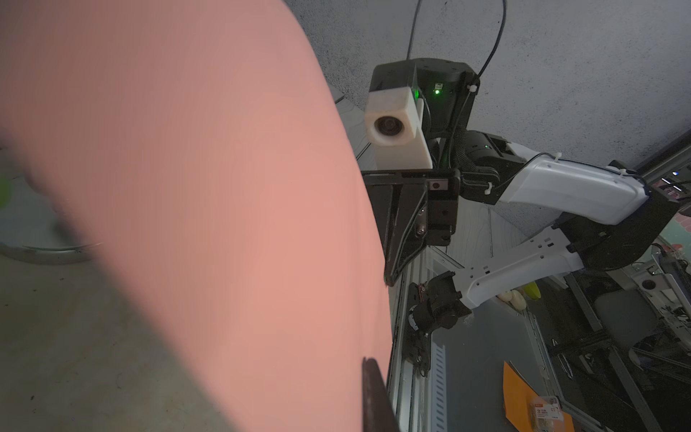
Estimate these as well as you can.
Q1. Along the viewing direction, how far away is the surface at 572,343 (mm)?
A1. 1565 mm

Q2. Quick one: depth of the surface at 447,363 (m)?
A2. 0.558 m

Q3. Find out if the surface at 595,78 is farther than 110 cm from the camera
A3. no

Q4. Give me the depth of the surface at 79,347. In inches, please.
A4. 11.1 in

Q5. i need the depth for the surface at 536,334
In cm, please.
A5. 85.3 cm

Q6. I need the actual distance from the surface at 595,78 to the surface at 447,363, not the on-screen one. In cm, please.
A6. 65.7 cm

